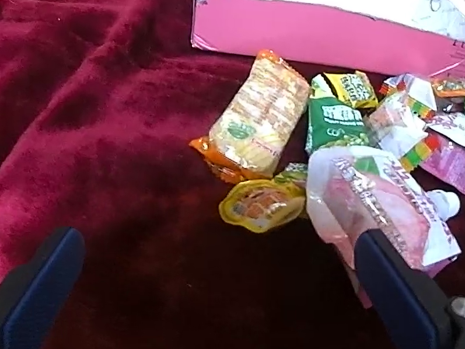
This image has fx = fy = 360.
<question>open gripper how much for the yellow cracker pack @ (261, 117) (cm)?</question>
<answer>About 3.9 centimeters.</answer>
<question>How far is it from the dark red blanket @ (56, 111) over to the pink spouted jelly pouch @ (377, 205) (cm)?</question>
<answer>About 17.3 centimeters.</answer>
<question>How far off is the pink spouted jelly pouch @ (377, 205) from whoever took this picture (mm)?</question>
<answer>About 131 millimeters.</answer>
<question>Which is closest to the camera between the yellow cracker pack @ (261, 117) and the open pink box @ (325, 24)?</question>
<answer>The yellow cracker pack.</answer>
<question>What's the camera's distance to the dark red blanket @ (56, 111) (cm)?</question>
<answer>About 19.3 centimeters.</answer>
